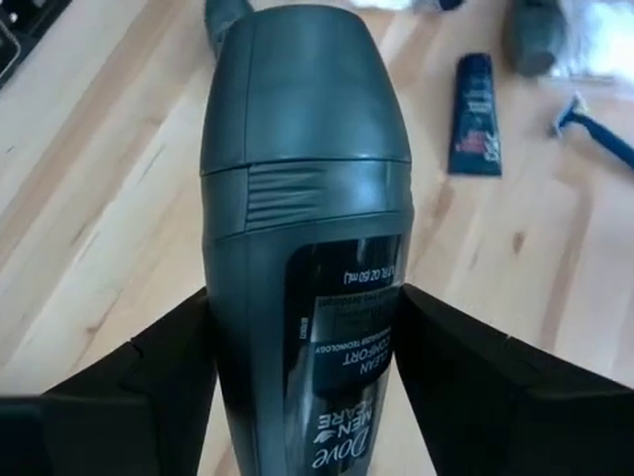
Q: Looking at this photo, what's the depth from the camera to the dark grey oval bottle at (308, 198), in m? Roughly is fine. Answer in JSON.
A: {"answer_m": 0.08}
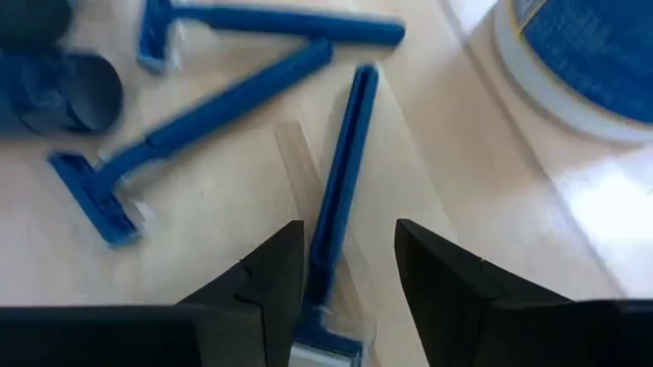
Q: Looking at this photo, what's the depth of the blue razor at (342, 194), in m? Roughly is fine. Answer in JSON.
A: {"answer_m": 0.12}
